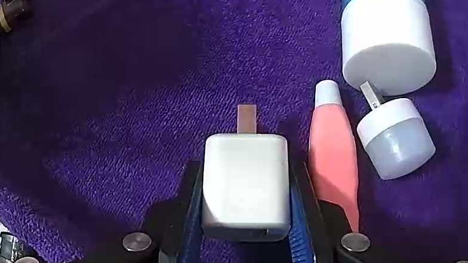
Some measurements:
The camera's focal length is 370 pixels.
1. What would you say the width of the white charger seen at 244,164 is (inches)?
Roughly 1.0 in.
